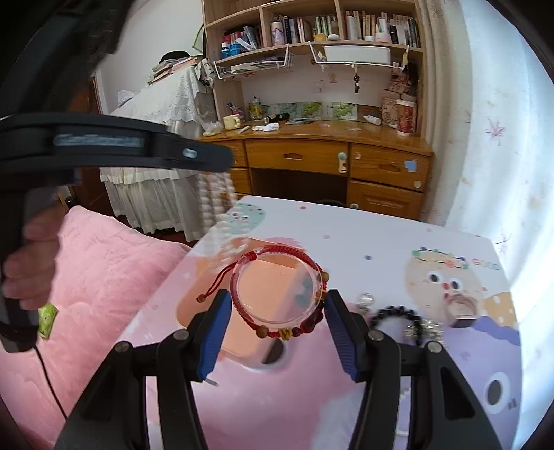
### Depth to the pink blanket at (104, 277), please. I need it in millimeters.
547

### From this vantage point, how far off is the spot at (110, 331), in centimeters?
41.1

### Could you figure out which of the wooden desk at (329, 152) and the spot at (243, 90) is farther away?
spot at (243, 90)

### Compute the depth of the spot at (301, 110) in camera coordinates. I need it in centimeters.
120.4

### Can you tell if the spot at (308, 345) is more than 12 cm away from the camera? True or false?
true

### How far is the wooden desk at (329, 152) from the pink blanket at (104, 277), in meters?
0.986

